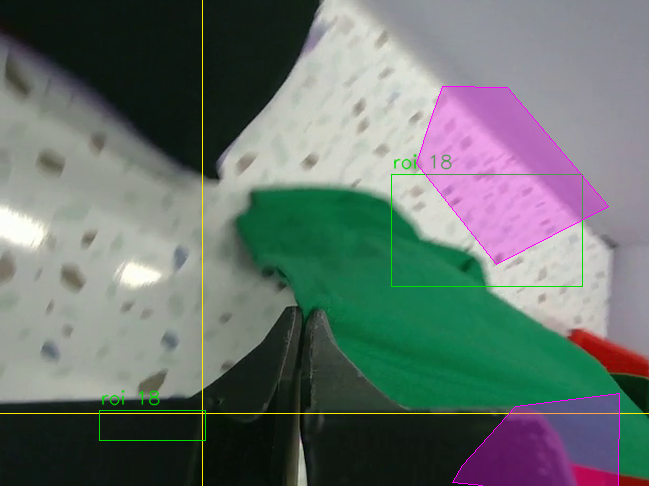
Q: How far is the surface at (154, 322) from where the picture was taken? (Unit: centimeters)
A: approx. 35 centimeters
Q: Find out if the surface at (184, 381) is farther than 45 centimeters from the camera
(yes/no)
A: no
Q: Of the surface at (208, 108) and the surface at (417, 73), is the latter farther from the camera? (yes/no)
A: yes
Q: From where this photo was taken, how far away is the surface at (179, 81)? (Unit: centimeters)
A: approx. 31 centimeters
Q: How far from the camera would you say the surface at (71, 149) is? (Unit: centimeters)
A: approx. 33 centimeters
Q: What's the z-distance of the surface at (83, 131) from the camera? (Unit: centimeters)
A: approx. 34 centimeters
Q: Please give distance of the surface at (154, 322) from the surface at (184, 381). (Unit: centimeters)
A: approx. 6 centimeters
